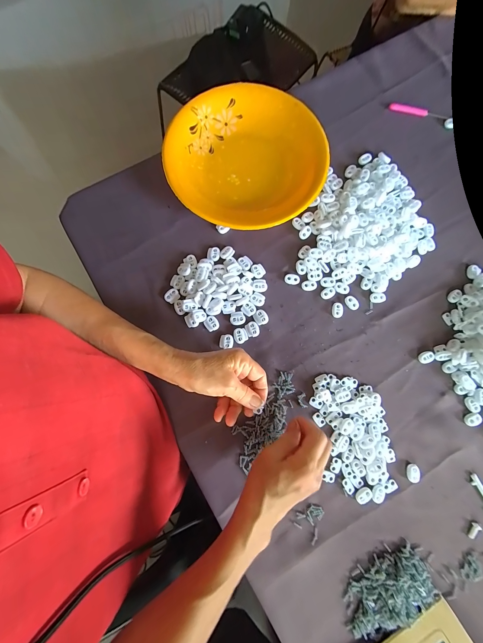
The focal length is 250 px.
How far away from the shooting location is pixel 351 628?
30.6 cm

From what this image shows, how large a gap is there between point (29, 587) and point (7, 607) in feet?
0.044

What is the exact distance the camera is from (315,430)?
0.280 meters

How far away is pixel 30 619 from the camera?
0.161 m

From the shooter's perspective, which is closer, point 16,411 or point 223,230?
point 16,411

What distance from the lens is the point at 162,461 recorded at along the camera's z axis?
31.7 centimetres

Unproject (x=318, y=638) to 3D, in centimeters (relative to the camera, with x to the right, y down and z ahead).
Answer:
(9.6, 39.5, 30.7)

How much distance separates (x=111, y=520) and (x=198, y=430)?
0.410ft

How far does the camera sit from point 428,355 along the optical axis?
1.175ft

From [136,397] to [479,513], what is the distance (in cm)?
47.8

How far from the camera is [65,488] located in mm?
192

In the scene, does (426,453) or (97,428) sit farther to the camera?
(426,453)

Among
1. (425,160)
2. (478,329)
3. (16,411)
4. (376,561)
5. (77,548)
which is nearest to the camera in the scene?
(16,411)

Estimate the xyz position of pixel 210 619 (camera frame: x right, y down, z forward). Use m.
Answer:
(-0.030, 0.286, 0.236)

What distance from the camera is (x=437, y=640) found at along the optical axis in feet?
0.976

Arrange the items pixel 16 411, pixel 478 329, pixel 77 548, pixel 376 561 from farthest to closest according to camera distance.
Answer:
pixel 478 329, pixel 376 561, pixel 77 548, pixel 16 411

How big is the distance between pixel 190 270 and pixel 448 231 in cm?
41.5

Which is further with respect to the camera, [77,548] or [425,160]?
[425,160]

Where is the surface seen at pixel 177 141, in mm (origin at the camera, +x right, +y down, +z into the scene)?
(-100, -281, 385)

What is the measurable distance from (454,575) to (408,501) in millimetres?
103

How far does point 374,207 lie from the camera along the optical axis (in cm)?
38.3

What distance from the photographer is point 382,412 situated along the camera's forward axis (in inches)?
13.66

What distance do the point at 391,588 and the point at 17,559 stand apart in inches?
15.92
